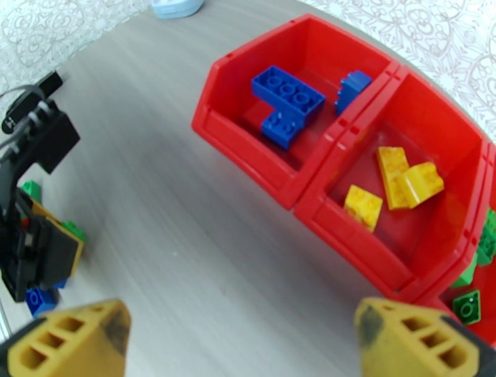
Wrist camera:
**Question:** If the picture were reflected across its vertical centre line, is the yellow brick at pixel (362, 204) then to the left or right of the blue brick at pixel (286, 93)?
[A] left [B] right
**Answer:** A

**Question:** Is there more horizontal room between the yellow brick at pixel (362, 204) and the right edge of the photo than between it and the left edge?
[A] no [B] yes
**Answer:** A

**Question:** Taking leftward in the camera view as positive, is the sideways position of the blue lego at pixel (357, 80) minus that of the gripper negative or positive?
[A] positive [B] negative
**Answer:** B

